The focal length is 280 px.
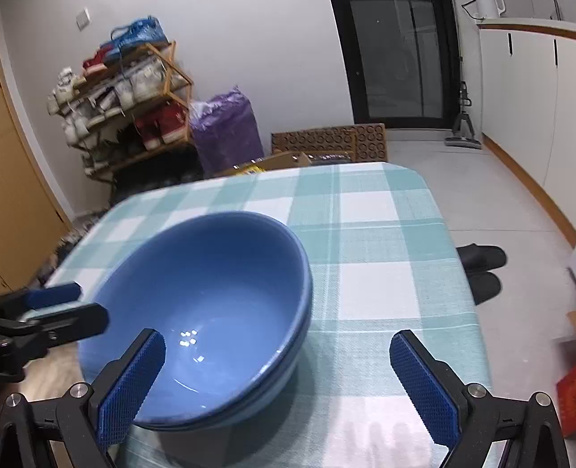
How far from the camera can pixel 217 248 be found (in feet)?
0.757

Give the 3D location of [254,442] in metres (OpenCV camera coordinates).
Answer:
(-0.024, 0.153, 0.159)

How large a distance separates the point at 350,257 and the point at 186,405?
0.722 feet

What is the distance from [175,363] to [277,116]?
111.2cm

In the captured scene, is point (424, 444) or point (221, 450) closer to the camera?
point (424, 444)

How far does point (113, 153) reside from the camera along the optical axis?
40.97 inches

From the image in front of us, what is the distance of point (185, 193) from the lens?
0.535m

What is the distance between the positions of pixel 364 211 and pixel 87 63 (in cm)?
134.1

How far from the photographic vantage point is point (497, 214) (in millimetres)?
940

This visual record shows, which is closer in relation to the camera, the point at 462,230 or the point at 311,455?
the point at 311,455

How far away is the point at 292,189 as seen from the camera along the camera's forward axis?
44.7cm

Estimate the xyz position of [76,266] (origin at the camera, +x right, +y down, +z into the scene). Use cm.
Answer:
(-40.9, 5.5, 41.5)

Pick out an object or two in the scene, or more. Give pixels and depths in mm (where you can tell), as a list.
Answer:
- beige plate (54, 371)
- teal-checked table (376, 287): 258 mm
- deep blue bowl (211, 300): 238 mm

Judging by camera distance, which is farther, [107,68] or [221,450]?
[107,68]

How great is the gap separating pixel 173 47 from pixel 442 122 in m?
1.656

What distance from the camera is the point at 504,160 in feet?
4.078

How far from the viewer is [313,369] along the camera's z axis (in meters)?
0.202

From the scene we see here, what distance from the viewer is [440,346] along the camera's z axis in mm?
190
